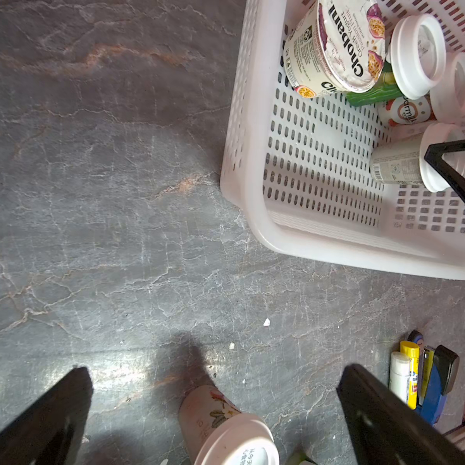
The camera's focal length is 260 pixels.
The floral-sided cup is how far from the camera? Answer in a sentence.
The range from the camera to the floral-sided cup is 0.196 m.

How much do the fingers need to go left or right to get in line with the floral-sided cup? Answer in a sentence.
To line the gripper up with the floral-sided cup, it needs to move 0.004 m to the right.

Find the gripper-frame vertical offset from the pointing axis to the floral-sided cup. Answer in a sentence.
According to the wrist camera, the floral-sided cup sits relative to the claw's center line at 0.124 m down.

